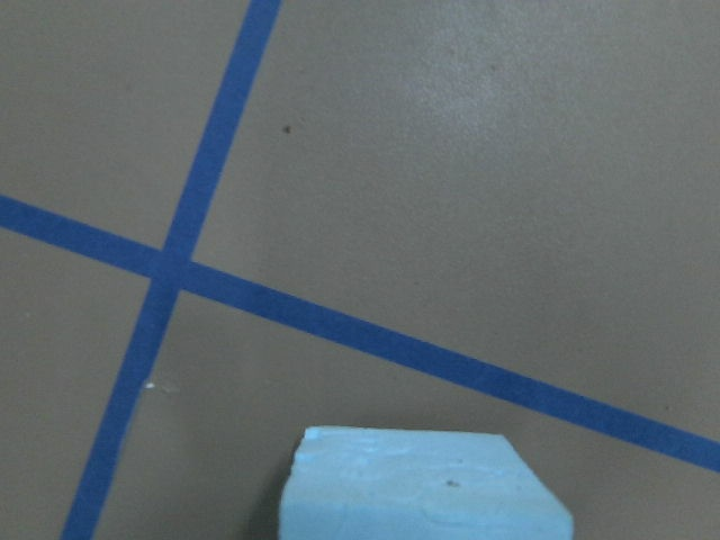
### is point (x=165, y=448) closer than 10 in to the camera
Yes.

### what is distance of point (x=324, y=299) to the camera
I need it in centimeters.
17 cm.

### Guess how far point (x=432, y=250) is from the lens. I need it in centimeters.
17 cm.

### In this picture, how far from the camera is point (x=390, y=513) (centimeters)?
11 cm.

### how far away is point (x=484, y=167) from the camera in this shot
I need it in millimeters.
176 mm.

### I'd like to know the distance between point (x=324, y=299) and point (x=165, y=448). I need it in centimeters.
7 cm.

